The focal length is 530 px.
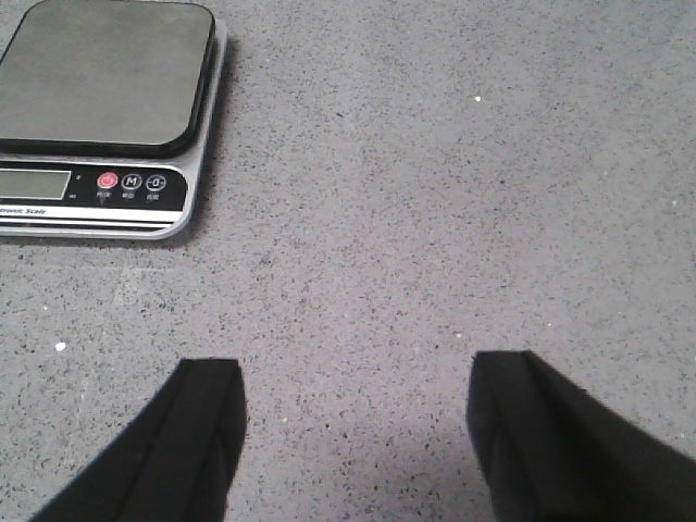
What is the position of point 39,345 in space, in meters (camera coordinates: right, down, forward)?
(-0.167, 0.053, 0.296)

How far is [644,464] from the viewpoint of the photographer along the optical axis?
0.237 feet

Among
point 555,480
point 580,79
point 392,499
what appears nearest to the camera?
point 555,480

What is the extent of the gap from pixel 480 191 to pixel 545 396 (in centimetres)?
28.4

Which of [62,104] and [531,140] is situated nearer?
[62,104]

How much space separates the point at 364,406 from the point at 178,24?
29.6 centimetres

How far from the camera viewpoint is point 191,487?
0.235 ft

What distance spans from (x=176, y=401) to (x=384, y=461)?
20.4 centimetres

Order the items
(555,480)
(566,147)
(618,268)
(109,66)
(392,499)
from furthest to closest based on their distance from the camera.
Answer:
(566,147) → (109,66) → (618,268) → (392,499) → (555,480)

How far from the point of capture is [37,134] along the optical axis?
330mm

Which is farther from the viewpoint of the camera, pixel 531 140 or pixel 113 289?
pixel 531 140

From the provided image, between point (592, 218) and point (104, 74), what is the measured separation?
337 mm

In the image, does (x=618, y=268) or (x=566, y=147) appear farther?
(x=566, y=147)

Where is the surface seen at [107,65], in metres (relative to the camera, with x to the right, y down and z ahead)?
(-0.160, -0.123, 0.363)

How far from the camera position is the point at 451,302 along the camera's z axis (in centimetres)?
32.0

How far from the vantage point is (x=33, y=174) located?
33.0 centimetres

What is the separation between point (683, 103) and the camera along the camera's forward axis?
0.420 m

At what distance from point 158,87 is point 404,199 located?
17.8 centimetres

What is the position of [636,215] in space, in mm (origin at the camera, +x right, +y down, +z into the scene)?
(194, -22, 359)

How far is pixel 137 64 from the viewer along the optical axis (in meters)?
0.365

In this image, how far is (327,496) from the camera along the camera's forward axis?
0.262 m

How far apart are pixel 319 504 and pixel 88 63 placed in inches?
12.31

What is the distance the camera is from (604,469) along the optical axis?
0.246 feet
